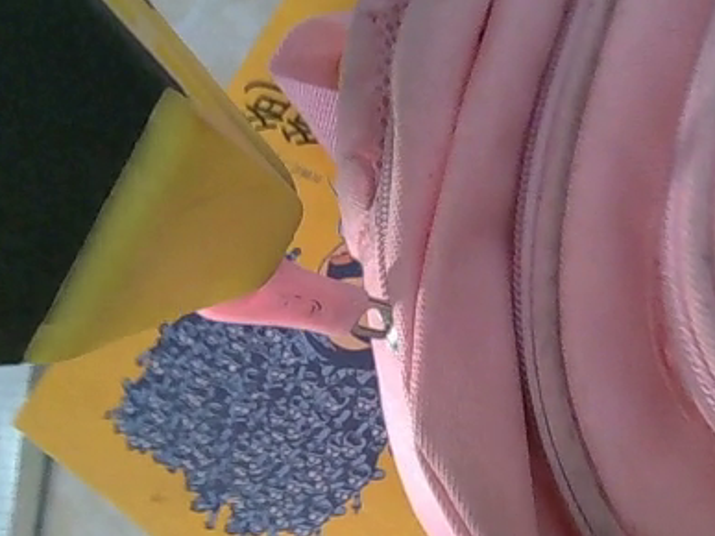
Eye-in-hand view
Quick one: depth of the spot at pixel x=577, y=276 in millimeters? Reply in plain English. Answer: The z-distance from the camera to the spot at pixel x=577, y=276 is 125 mm.
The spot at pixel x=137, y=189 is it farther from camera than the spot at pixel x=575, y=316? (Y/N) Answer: N
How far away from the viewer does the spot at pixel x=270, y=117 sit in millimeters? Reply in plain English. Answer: The spot at pixel x=270, y=117 is at a depth of 254 mm.
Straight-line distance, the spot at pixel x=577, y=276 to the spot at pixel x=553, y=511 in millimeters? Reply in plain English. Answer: Between the spot at pixel x=577, y=276 and the spot at pixel x=553, y=511, the distance is 42 mm.
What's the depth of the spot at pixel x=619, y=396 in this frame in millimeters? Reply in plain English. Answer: Seen from the camera, the spot at pixel x=619, y=396 lies at a depth of 121 mm.
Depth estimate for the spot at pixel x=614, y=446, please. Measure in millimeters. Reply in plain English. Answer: The distance between the camera and the spot at pixel x=614, y=446 comes out to 119 mm.
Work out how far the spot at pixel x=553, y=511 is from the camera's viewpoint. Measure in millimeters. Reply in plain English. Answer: The distance between the camera and the spot at pixel x=553, y=511 comes out to 123 mm.
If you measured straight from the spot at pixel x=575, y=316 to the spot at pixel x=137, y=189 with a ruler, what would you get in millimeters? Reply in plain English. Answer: The estimated distance from the spot at pixel x=137, y=189 to the spot at pixel x=575, y=316 is 78 mm.
